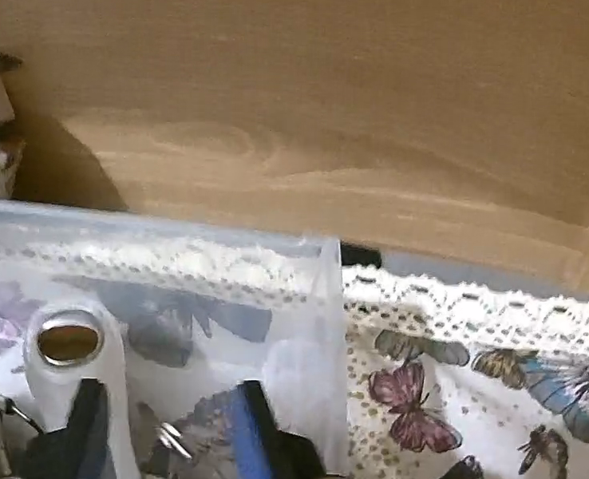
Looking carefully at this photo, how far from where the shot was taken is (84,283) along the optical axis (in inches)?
9.72

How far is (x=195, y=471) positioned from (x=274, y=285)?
11.5 centimetres

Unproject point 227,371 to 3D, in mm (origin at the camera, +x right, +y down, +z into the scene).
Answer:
(-30, 61, 222)

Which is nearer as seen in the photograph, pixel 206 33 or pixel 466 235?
pixel 206 33

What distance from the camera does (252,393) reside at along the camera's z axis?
0.11m

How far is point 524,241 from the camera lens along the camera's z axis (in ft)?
1.09

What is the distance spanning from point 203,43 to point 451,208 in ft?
0.62

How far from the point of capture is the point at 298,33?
0.27 meters

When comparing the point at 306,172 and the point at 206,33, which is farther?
the point at 306,172

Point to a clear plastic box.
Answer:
(332, 307)

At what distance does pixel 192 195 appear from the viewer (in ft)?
1.08

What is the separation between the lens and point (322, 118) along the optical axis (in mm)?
295

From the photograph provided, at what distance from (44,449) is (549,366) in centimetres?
26.1

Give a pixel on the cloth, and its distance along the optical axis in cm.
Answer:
[539,387], 24.3 cm

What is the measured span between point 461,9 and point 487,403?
209 millimetres

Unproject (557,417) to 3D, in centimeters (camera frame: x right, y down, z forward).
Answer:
(14.9, 8.9, 22.9)

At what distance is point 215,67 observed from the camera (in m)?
0.28

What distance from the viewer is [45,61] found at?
10.74 inches

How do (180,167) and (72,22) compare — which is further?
(180,167)
